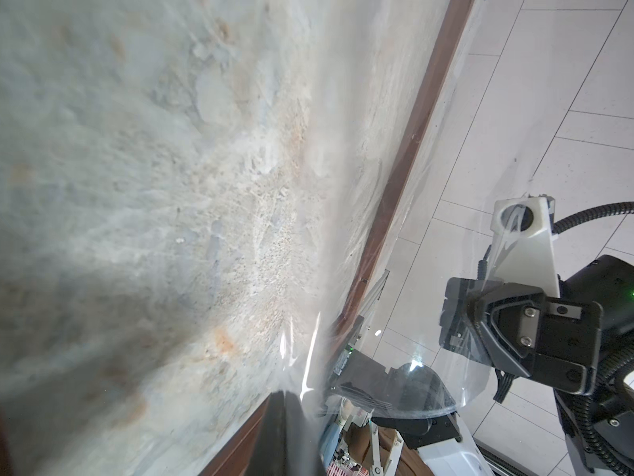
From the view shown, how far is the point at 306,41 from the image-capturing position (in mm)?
93

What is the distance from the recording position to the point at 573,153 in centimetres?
51.7

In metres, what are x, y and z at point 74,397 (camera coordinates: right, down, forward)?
(-0.060, 0.037, 0.057)

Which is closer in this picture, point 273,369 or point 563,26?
point 273,369

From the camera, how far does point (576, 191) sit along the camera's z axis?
0.525 meters

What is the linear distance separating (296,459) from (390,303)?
2.136 feet

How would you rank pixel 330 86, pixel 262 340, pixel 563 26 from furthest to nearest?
pixel 563 26 > pixel 262 340 > pixel 330 86

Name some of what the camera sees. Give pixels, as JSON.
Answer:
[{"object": "frame rail", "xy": [406, 143]}, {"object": "clear sheet", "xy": [398, 383]}]

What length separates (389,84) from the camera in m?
0.191

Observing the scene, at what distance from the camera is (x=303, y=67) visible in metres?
0.097

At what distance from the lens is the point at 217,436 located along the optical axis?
0.138 m

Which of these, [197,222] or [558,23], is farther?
[558,23]

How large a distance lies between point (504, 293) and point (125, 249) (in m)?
0.260

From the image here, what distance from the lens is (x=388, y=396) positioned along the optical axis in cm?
34.5

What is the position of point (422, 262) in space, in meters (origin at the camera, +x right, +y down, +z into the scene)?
(0.233, 0.054, 0.636)

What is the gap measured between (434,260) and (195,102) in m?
0.636

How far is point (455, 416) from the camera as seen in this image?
1.092ft

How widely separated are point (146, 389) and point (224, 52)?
9.6 cm
